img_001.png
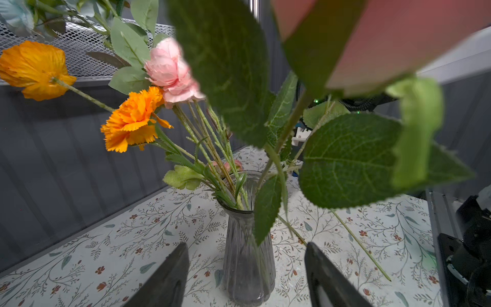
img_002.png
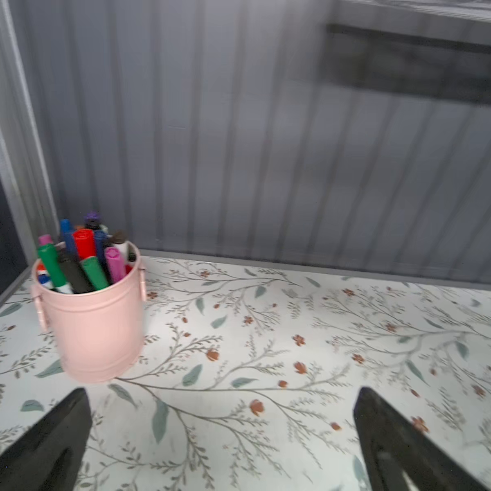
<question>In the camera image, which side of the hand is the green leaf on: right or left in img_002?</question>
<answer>left</answer>
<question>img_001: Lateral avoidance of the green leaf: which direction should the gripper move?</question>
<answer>left</answer>
